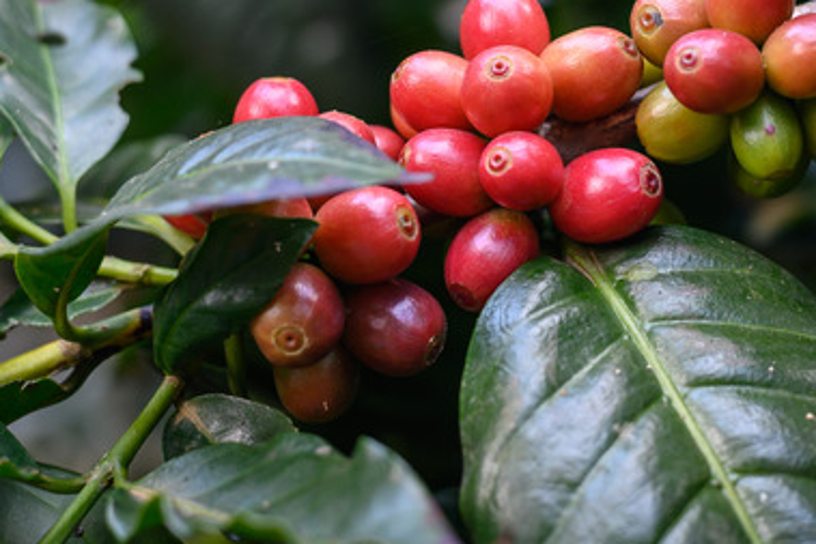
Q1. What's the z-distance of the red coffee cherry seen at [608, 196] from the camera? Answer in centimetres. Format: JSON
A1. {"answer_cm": 19.3}

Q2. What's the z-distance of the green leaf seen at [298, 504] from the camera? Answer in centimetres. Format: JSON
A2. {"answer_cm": 15.6}

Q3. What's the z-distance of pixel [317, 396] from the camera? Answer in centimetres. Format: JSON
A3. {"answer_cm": 19.2}

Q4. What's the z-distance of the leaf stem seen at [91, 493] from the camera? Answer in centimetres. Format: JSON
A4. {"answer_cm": 18.0}

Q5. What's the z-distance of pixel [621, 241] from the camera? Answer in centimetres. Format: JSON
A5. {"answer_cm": 20.3}

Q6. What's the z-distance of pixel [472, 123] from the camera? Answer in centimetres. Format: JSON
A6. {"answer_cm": 19.7}

